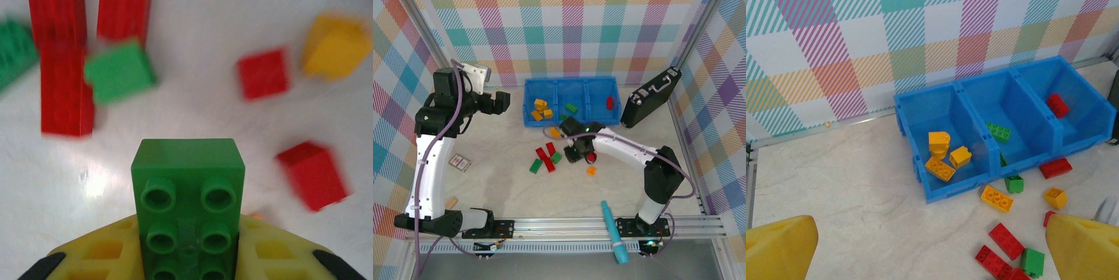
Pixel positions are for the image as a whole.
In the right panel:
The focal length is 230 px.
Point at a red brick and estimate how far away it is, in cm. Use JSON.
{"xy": [1055, 168], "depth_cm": 52.7}
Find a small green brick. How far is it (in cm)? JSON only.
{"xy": [1013, 183], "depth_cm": 49.9}
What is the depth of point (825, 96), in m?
0.567
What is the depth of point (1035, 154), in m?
0.552
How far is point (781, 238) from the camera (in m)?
0.072
